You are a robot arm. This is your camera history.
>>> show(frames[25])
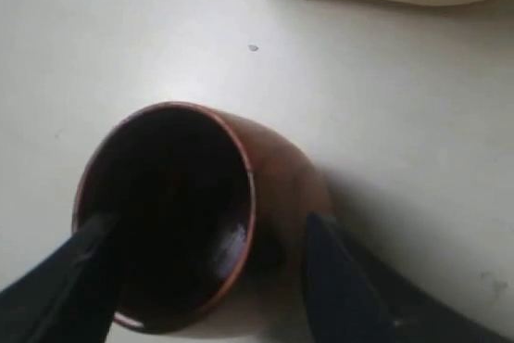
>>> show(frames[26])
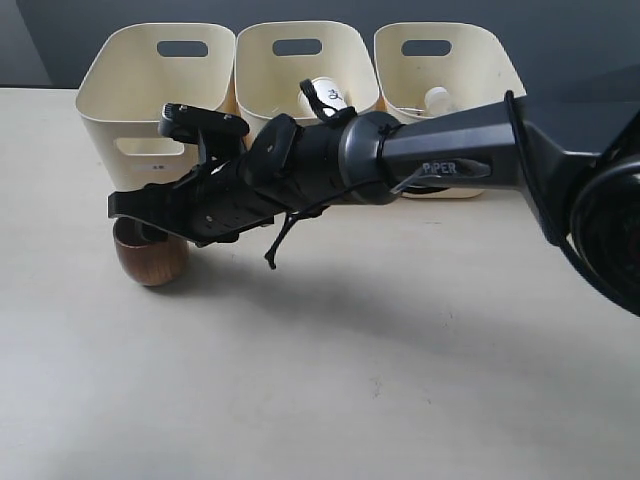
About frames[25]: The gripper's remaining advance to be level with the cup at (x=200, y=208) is 65 millimetres.
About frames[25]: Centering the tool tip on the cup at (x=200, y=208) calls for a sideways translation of 5 millimetres to the left.
